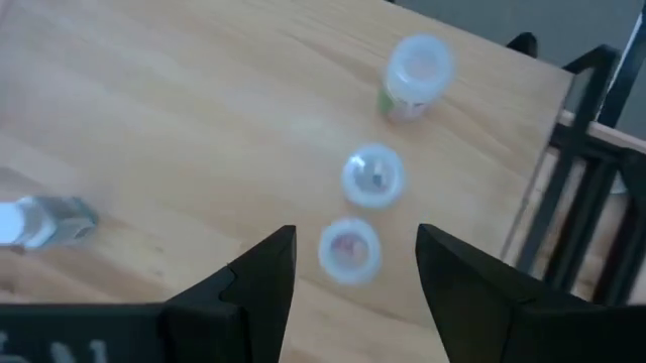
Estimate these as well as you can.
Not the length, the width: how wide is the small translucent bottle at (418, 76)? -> approximately 3.2 centimeters
